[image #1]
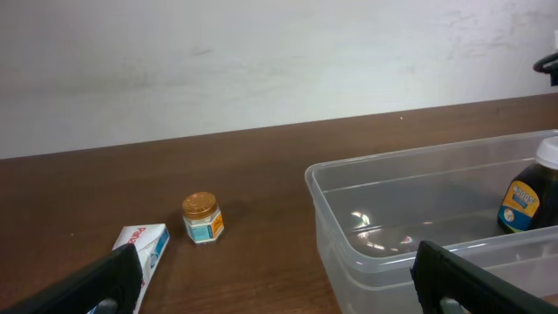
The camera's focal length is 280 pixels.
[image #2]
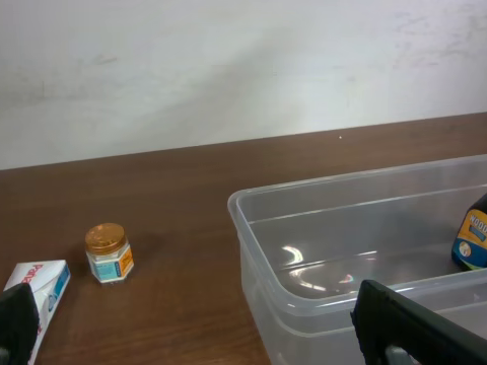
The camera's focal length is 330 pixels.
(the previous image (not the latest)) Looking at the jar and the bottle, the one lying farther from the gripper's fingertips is the bottle.
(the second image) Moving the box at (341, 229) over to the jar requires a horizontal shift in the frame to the left.
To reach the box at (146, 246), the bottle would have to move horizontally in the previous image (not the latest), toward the left.
